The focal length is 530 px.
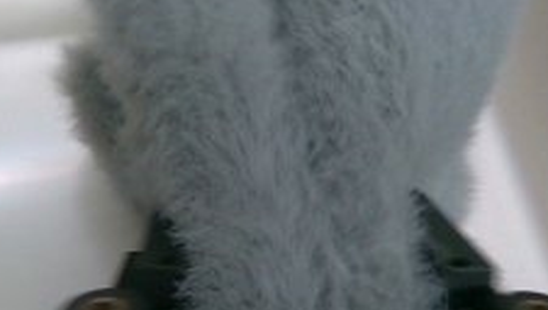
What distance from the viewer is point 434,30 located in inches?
3.52

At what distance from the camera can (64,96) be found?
15.4 cm

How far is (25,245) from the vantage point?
144 millimetres

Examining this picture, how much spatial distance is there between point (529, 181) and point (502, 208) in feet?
0.047

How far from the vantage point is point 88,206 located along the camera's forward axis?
152 millimetres

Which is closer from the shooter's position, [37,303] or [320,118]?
[320,118]

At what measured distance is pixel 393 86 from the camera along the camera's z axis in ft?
0.284

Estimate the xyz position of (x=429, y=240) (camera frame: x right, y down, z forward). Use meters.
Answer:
(0.025, 0.014, 0.086)

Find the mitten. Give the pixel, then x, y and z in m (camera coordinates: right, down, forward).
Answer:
(312, 201), at (0.006, 0.007, 0.081)

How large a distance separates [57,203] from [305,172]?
9.7 centimetres

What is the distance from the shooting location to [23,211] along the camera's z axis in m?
0.147

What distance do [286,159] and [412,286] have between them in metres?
0.027

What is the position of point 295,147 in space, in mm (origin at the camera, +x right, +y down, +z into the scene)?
(3, -1, 82)

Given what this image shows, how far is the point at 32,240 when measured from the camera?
0.475 ft

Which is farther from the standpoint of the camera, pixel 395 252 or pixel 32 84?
pixel 32 84

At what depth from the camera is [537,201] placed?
195mm
